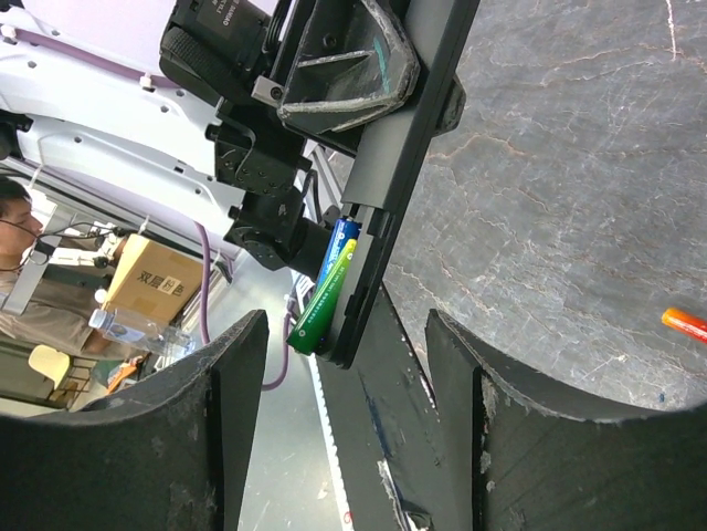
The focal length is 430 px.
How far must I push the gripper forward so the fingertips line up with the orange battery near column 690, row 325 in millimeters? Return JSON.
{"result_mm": 34}

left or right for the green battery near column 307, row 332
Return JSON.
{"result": "left"}

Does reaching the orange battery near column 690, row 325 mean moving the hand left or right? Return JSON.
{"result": "right"}

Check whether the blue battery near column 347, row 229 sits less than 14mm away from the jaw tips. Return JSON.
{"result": false}

